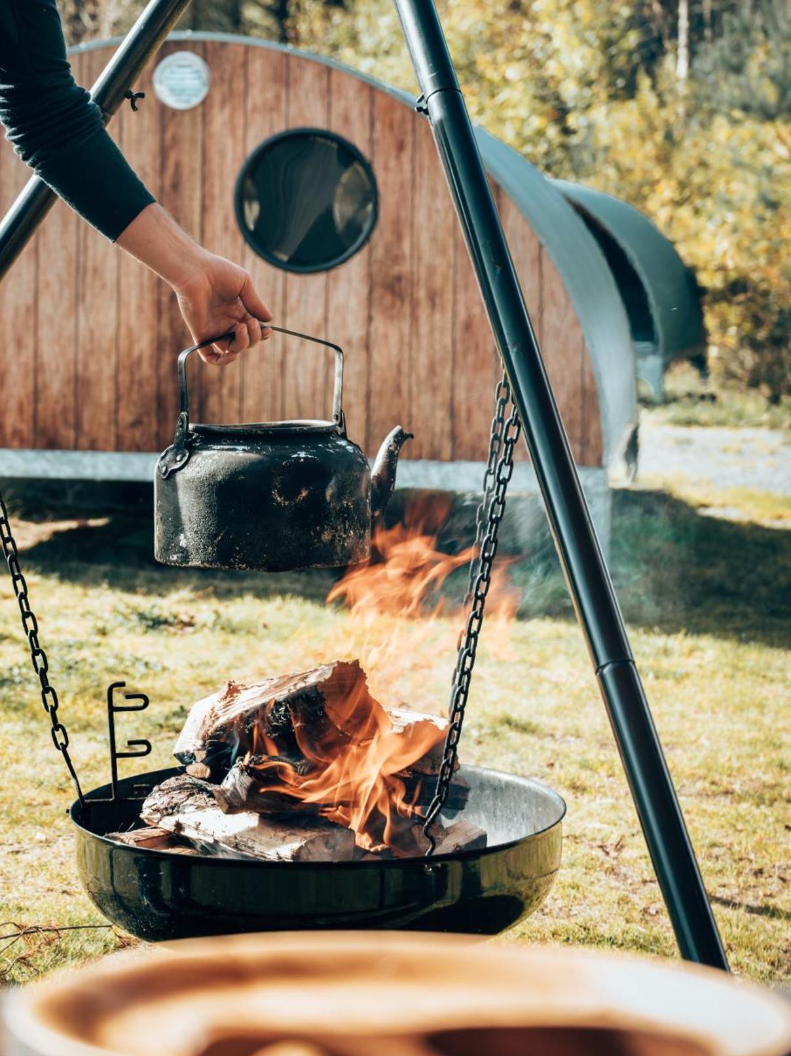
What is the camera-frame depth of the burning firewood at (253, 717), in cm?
271.9
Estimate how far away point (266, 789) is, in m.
2.631
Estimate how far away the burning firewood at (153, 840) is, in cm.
264.3
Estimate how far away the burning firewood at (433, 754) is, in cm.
276.8
